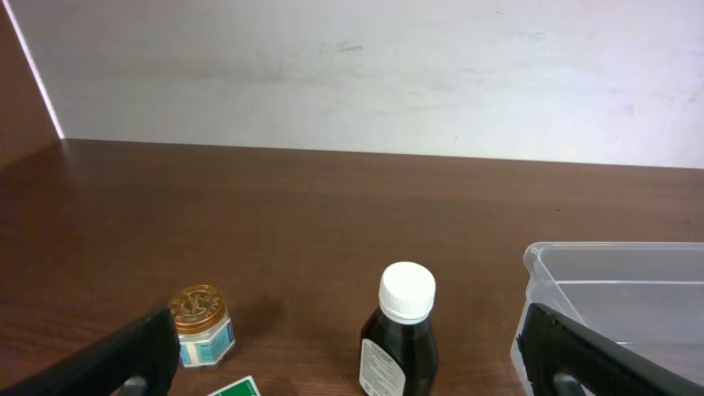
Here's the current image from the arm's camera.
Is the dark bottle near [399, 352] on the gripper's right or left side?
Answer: right
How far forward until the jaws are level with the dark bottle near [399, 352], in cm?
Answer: Still 7.2 cm.
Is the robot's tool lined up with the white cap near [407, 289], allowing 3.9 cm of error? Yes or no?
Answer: No.
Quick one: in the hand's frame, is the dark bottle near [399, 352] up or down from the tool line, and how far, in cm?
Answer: You'd move 9.4 cm down.
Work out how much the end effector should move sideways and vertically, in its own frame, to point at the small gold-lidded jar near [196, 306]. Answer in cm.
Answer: It's 11.0 cm left and 10.6 cm down.
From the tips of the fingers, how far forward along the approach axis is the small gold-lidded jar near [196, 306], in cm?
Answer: 12.0 cm from the fingertips.
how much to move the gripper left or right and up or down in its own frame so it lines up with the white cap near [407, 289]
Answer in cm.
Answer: It's 2.9 cm right and 5.2 cm down.
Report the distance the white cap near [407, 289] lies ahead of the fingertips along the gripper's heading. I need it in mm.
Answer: The white cap near [407, 289] is 76 mm ahead.
